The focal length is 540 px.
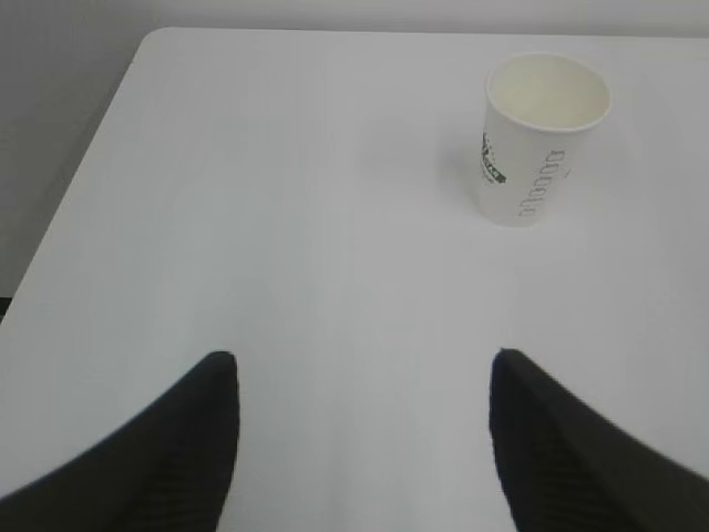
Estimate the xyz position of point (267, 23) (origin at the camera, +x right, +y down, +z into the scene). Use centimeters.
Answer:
(-10.3, -26.4, 64.5)

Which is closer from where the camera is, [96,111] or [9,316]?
[9,316]

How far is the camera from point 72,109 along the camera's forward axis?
0.721m

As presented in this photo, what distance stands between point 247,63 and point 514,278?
368 millimetres

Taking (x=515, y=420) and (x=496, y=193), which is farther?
(x=496, y=193)

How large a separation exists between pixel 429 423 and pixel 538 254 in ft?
0.556

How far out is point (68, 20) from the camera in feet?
2.067

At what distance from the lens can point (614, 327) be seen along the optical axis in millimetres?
399

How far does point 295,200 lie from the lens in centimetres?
47.4

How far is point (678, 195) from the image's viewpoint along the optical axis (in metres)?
0.477

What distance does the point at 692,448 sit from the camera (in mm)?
347

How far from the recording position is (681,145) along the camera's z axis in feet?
1.686

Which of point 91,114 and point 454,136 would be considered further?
point 91,114

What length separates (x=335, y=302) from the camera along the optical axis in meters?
0.412

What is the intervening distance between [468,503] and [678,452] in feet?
0.457

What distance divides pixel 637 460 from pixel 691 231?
1.473ft

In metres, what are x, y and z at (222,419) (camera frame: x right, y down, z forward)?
(-0.025, 0.033, 0.104)

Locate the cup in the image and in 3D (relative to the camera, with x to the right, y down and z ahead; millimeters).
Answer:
(538, 137), at (121, -72, 360)
